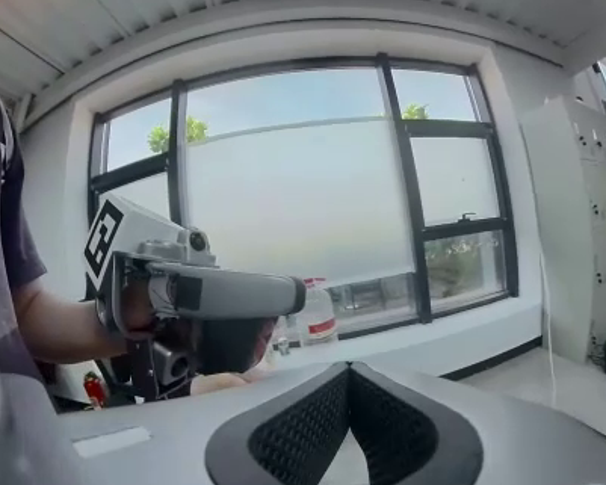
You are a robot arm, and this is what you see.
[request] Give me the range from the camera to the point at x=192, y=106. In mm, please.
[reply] Estimated at 1750 millimeters.
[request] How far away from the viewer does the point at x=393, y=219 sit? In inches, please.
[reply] Approximately 62.3 inches.
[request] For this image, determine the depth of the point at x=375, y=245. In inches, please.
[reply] Approximately 62.8 inches.
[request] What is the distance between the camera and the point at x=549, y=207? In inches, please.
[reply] 40.6 inches from the camera.
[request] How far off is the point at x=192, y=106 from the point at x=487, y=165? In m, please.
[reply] My estimate is 2.534 meters.
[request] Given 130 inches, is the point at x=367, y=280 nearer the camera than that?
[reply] Yes.
